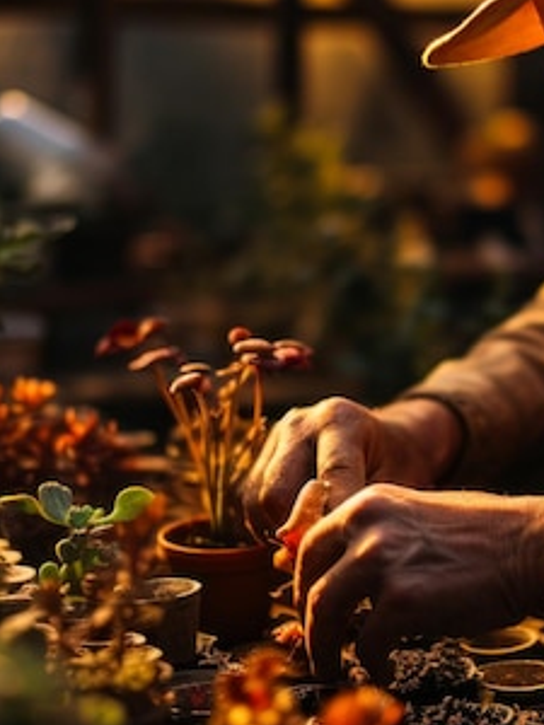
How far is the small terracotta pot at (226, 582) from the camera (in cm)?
236.9
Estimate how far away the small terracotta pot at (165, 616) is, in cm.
222.1
